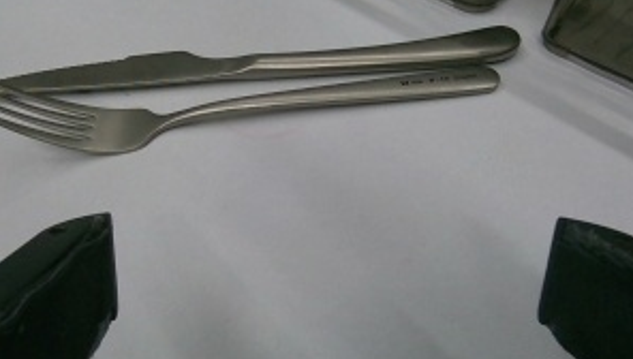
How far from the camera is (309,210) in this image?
0.495 feet

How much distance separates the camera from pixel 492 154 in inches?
6.38

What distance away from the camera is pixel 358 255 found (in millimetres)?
140

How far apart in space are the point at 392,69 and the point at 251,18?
2.92 inches

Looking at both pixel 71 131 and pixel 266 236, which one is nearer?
pixel 266 236

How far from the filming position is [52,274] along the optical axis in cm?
6.1

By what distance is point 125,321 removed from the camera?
12.9cm

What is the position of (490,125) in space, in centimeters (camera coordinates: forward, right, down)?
(17.1, 6.1, -1.9)

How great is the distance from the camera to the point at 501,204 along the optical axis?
15.0cm

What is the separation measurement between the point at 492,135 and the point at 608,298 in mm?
97

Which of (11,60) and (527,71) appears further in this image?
(11,60)

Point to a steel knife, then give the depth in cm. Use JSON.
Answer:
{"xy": [255, 67], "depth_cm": 19.0}

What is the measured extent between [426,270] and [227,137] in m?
0.085

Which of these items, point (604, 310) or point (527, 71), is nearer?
point (604, 310)

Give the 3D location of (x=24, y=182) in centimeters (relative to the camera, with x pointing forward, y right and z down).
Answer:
(16.3, -10.8, 0.1)

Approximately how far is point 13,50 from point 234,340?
18.6 cm

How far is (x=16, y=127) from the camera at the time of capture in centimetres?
17.9

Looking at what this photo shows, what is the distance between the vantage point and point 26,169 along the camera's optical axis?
0.548 feet
